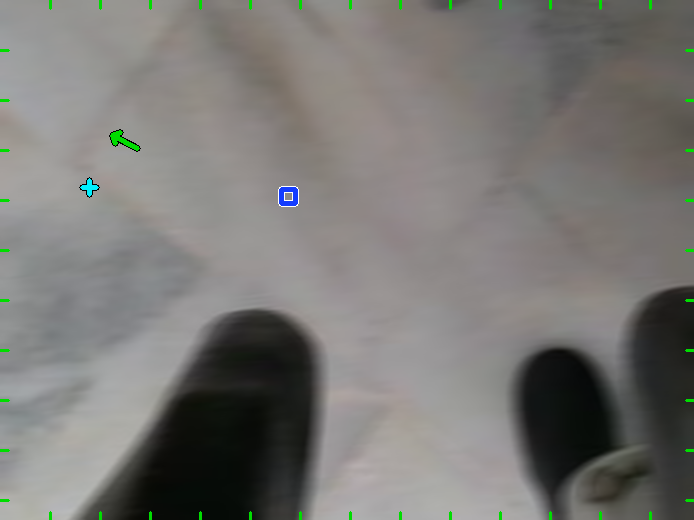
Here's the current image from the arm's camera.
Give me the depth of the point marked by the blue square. 66.8 cm
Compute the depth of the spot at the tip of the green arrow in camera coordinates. 69.1 cm
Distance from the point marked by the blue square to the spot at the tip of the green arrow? 14.8 cm
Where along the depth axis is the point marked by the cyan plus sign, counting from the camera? 69.3 cm
